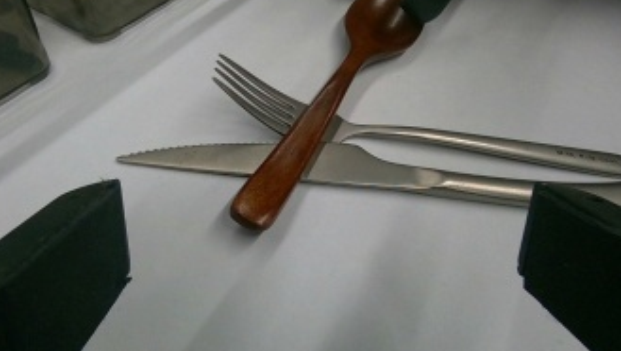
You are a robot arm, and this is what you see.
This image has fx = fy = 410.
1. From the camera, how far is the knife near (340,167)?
Approximately 16.7 centimeters.
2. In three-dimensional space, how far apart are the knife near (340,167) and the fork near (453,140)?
I'd say 5.7 centimeters.
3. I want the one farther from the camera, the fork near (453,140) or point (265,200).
That would be the fork near (453,140).
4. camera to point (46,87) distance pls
It's 17.4 centimeters away.
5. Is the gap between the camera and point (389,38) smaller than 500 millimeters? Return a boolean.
true
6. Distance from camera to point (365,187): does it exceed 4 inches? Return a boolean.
true
